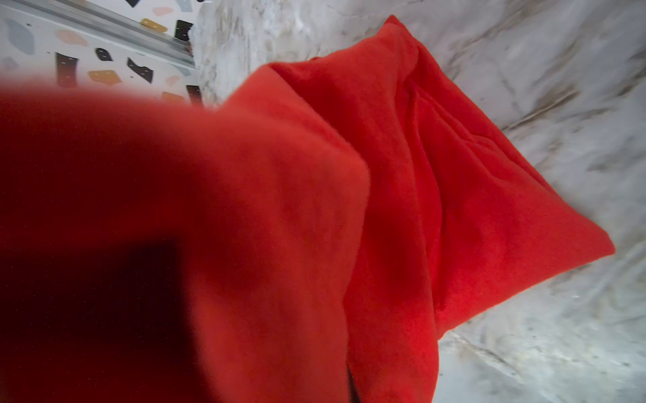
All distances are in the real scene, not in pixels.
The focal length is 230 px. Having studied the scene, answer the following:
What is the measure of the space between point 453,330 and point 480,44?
20.1 cm

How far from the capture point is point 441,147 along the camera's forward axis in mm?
146

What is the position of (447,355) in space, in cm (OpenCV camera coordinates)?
(10.7, 11.3, 18.8)

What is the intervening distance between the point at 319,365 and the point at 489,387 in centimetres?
19.0

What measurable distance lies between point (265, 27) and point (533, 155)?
0.324 meters

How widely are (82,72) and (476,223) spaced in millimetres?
572

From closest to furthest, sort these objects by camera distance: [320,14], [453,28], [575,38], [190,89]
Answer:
[575,38]
[453,28]
[320,14]
[190,89]

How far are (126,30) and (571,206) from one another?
63.3cm

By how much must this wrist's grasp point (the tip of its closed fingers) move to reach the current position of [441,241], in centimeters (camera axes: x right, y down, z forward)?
(8.1, -3.2, 5.3)

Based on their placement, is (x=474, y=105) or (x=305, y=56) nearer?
(x=474, y=105)

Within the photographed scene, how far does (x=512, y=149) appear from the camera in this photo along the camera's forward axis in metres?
0.144

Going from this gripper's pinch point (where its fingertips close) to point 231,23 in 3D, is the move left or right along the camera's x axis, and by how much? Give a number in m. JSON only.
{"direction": "left", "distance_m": 0.135}

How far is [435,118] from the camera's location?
0.483 ft

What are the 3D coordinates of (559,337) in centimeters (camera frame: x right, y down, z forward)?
(15.3, 7.6, 14.4)

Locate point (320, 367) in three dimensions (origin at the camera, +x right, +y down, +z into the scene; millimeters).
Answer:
(0, 43, 66)

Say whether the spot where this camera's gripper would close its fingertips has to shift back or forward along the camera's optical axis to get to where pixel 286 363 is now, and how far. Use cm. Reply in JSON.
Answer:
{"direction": "back", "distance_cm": 3.9}

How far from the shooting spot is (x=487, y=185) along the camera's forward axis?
136mm

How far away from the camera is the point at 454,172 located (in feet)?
0.472

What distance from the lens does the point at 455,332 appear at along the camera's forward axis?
183mm

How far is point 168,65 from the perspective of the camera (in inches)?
18.30

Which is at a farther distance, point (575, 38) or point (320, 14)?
point (320, 14)

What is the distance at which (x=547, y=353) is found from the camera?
0.148 meters

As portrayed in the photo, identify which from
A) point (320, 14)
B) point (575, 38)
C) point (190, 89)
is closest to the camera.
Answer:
point (575, 38)

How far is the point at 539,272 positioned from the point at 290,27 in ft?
1.051

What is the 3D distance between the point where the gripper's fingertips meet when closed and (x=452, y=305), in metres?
0.100

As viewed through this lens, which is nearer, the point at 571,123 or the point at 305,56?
the point at 571,123

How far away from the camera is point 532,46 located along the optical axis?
0.462ft
